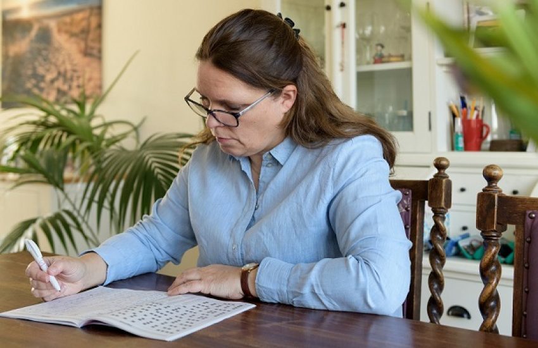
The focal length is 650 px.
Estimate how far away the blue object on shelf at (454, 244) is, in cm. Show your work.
Endpoints: (444, 243), (469, 236)
Real size ≈ 9.8 cm
Size in pixels = √((469 - 444)² + (243 - 236)²) = 26 px
Depth = focal length · real size / size in pixels = 650 · 9.8 / 26 = 245.0 cm
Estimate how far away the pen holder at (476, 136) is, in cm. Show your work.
Endpoints: (476, 118), (476, 151)
Real size ≈ 13.0 cm
Size in pixels = 151 - 118 = 33 px
Depth = focal length · real size / size in pixels = 650 · 13.0 / 33 = 256.1 cm
